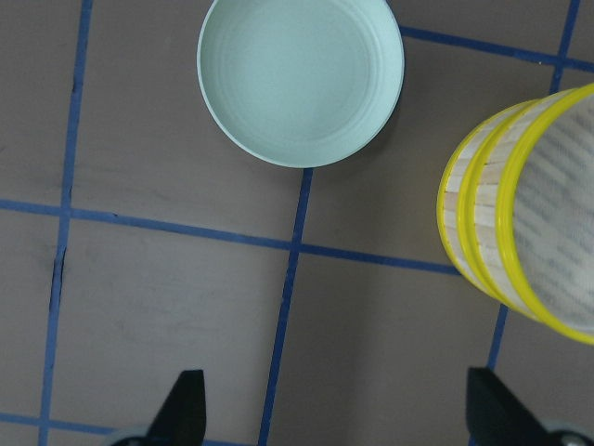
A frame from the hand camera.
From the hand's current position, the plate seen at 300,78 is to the left.
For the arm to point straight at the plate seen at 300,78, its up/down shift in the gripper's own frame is 18 centimeters up.
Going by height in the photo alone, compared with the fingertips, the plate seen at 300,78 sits higher.
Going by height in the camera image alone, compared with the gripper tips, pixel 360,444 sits lower.
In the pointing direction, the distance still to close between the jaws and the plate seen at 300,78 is 29 centimeters.
